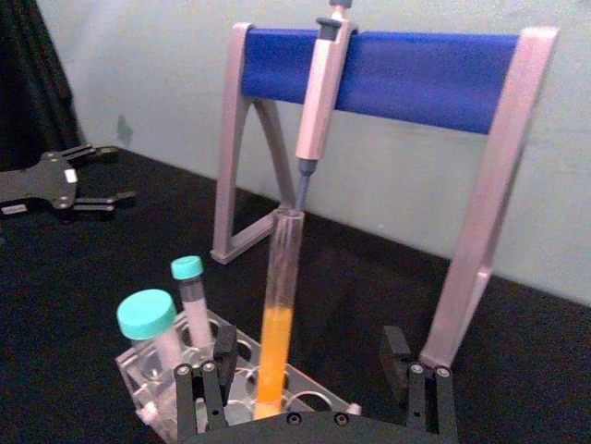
Measured point to point, the surface at 60,28 and the test tube at 278,306 are 88.5 centimeters apart.
The camera's distance to the test tube at 278,306 comes out to 23.2 centimeters.
The z-distance from the camera to the rack at 319,400 is 24.7 centimeters.
Measured point to point, the surface at 30,39 and the rack at 319,400 are 97.4 centimeters apart.
From where the picture was taken, the surface at 417,355 is about 34.5 centimeters away.
